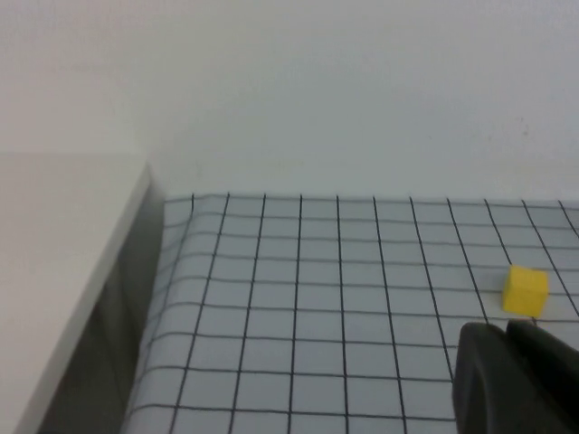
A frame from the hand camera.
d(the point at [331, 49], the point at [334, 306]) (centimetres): 30
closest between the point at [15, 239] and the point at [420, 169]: point at [15, 239]
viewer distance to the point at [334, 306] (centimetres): 59
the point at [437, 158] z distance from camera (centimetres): 72
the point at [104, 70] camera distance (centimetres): 66
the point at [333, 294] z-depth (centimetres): 60
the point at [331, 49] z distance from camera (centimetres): 64
